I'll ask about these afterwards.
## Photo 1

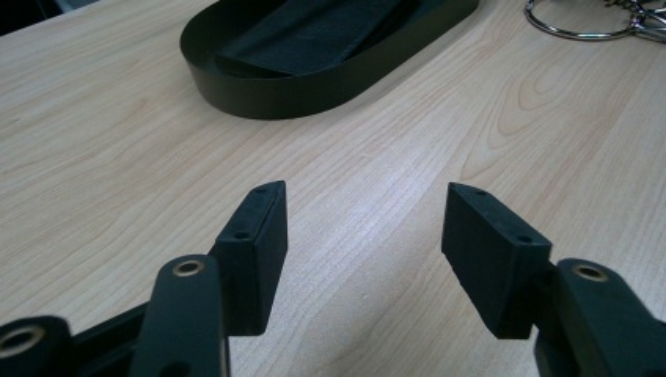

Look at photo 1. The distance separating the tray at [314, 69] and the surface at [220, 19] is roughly 12.3 cm.
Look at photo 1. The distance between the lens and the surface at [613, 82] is 22.7 cm.
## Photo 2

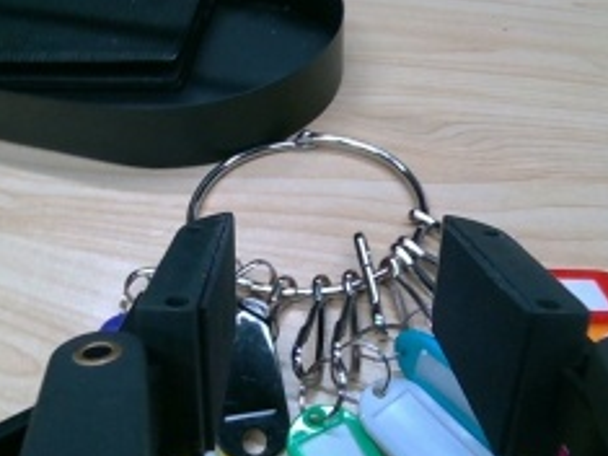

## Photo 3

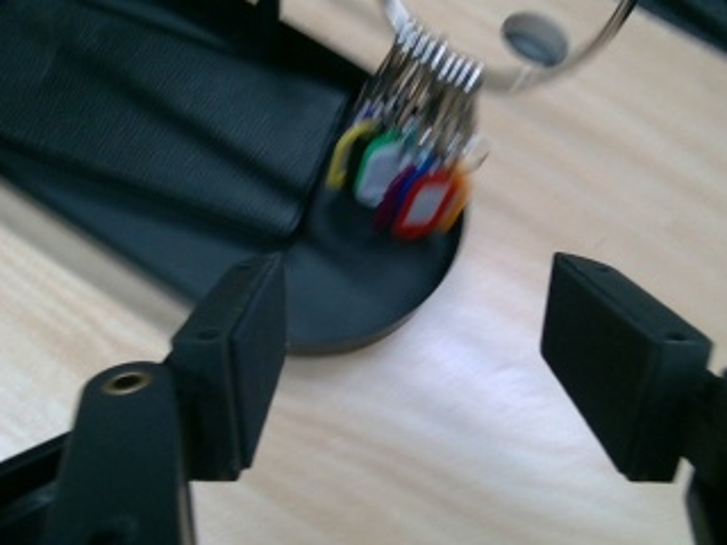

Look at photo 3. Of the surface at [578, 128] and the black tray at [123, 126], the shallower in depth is the black tray at [123, 126].
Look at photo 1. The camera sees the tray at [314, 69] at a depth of 22.8 cm.
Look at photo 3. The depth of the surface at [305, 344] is 21.4 cm.
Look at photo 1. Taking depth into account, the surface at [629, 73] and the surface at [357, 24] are 19.2 cm apart.
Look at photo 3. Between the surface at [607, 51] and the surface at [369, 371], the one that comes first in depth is the surface at [369, 371].
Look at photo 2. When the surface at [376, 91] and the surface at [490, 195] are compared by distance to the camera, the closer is the surface at [490, 195].
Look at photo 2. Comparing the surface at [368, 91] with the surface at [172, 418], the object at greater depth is the surface at [368, 91].
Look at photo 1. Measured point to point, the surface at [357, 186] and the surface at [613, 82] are 19.2 cm apart.
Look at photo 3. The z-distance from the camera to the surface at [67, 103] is 24.3 cm.
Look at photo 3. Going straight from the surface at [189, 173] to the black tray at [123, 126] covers 4.1 cm.
